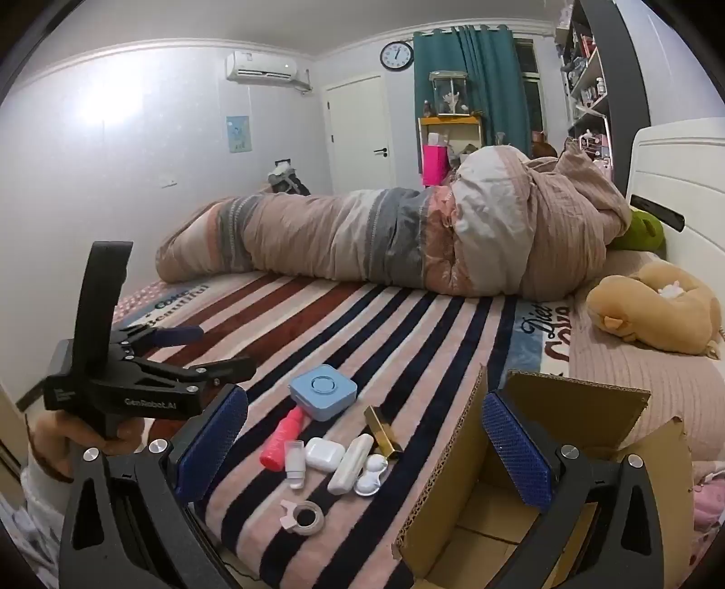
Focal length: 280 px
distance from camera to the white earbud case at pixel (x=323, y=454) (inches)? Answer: The camera's distance to the white earbud case at pixel (x=323, y=454) comes out to 12.1 inches.
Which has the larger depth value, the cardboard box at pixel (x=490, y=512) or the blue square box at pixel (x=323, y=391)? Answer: From the camera's viewpoint, the farther of the cardboard box at pixel (x=490, y=512) and the blue square box at pixel (x=323, y=391) is the blue square box.
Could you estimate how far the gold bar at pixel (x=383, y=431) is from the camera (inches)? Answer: Along the camera's viewing axis, the gold bar at pixel (x=383, y=431) is 13.0 inches out.
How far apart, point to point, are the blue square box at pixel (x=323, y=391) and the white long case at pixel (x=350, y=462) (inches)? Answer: The estimated distance from the white long case at pixel (x=350, y=462) to the blue square box at pixel (x=323, y=391) is 5.0 inches.
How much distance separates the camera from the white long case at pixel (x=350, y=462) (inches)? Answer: Seen from the camera, the white long case at pixel (x=350, y=462) lies at a depth of 11.1 inches.
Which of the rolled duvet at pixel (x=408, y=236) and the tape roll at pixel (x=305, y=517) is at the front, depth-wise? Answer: Looking at the rolled duvet at pixel (x=408, y=236) and the tape roll at pixel (x=305, y=517), what sits nearer the lens is the tape roll.
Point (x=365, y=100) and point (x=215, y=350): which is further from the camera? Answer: Of point (x=365, y=100) and point (x=215, y=350), the more distant from the viewpoint is point (x=365, y=100).
